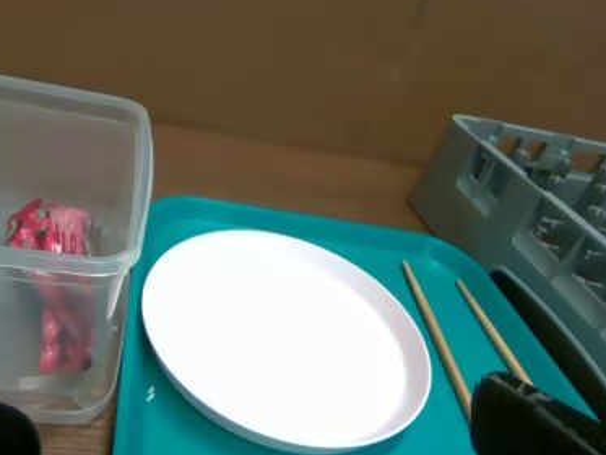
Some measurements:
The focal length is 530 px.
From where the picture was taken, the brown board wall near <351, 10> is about 58 cm away.
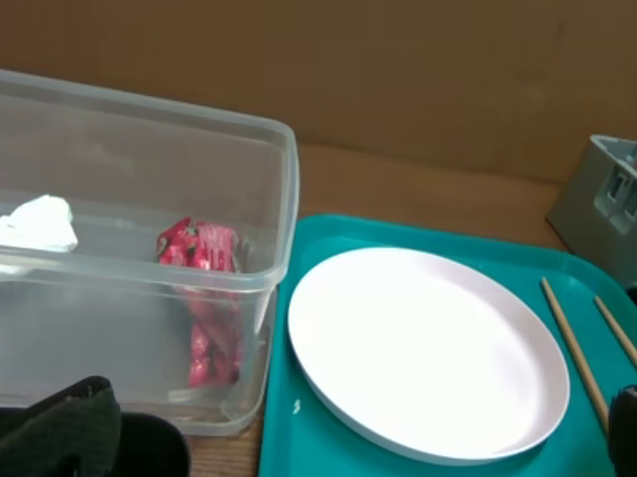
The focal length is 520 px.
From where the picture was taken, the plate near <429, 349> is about 34 cm away.
